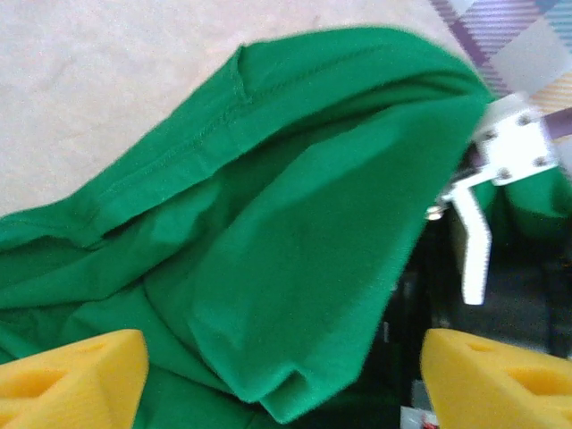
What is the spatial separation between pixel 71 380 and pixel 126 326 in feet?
0.459

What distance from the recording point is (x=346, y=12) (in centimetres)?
44.6

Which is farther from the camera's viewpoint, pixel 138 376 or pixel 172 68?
pixel 172 68

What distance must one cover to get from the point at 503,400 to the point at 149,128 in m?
0.290

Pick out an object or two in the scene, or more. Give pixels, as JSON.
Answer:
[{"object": "t-shirt", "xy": [295, 223]}]

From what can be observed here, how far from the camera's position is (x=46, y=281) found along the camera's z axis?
0.667ft

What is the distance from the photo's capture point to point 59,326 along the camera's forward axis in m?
0.201

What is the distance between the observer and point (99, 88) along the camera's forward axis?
0.284 metres

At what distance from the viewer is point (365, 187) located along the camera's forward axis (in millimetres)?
123

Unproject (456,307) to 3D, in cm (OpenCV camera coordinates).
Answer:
(6.8, 3.6, 13.6)

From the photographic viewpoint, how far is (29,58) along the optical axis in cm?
27.0

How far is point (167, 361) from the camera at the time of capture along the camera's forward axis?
0.179 m

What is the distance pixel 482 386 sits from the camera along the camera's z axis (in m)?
0.068

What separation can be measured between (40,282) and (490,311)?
0.230 m

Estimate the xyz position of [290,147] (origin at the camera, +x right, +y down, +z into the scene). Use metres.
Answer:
(0.004, -0.029, 0.149)

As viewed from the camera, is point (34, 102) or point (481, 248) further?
point (34, 102)

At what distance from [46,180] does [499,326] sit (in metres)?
0.281
